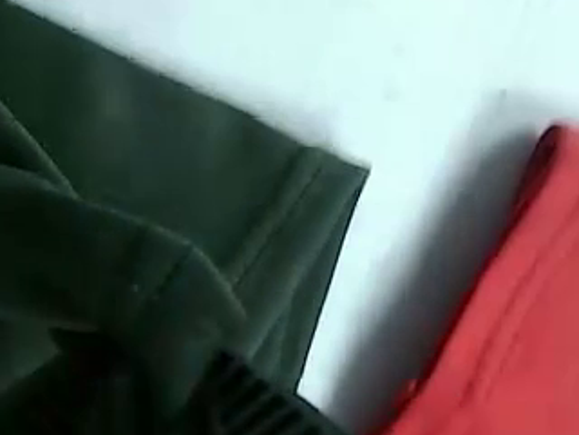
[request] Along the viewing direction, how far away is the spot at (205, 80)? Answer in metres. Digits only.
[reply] 0.231
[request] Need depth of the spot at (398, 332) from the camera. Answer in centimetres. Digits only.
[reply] 25.1
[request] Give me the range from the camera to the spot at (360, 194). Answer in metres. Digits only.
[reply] 0.244
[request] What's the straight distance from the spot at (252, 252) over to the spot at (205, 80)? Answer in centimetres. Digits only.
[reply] 5.1
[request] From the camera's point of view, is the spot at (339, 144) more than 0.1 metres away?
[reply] yes
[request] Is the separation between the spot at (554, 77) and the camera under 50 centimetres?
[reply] yes
